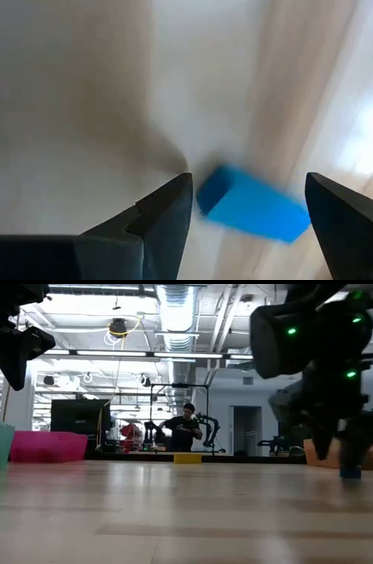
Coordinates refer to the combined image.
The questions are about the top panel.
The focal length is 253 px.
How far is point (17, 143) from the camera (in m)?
0.078
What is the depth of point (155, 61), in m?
0.080
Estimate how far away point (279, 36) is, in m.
0.092
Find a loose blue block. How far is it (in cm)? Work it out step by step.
Pixel: (251, 205)
Edges: (241, 231), (266, 182)
Size in the image = √((266 − 241)² + (231 − 182)²) = 55 px
Real size ≈ 2.9 cm
Depth = focal length × real size ÷ size in the image = 253 × 2.9 ÷ 55 = 13.3 cm
